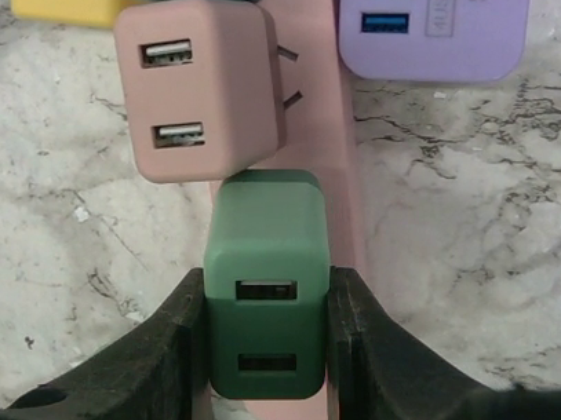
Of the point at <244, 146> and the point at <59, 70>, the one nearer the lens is the point at <244, 146>.
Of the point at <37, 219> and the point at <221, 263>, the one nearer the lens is the point at <221, 263>.
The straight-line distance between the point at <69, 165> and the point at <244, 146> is 11.6 cm.
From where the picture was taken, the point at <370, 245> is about 20.6 cm away.
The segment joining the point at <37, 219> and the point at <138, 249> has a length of 4.4 cm.
